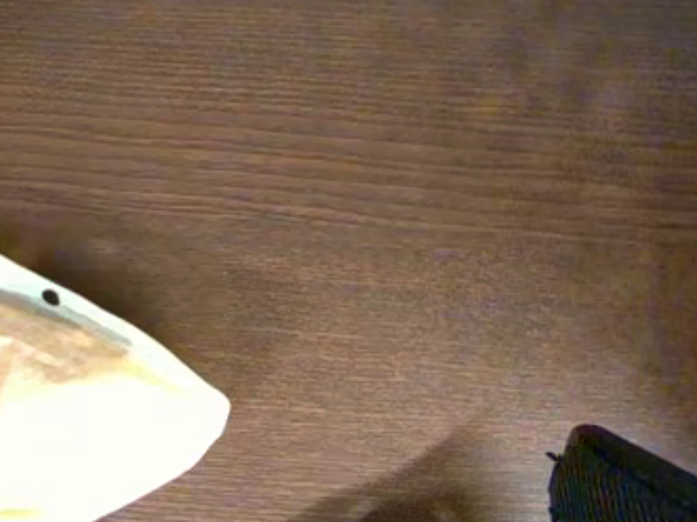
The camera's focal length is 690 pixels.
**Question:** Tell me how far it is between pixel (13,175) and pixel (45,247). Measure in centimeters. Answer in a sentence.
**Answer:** The distance of pixel (13,175) from pixel (45,247) is about 3.4 cm.

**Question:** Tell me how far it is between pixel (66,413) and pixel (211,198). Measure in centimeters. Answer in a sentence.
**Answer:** The distance of pixel (66,413) from pixel (211,198) is about 10.3 cm.

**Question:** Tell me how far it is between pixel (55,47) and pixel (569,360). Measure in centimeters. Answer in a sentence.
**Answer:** The distance of pixel (55,47) from pixel (569,360) is about 24.8 cm.

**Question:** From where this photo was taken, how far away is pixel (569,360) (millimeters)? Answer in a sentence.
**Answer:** The depth of pixel (569,360) is 287 mm.

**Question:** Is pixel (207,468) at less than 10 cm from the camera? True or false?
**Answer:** False

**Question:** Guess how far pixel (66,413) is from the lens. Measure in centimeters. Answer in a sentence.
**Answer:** From where the picture was taken, pixel (66,413) is about 22.0 cm away.

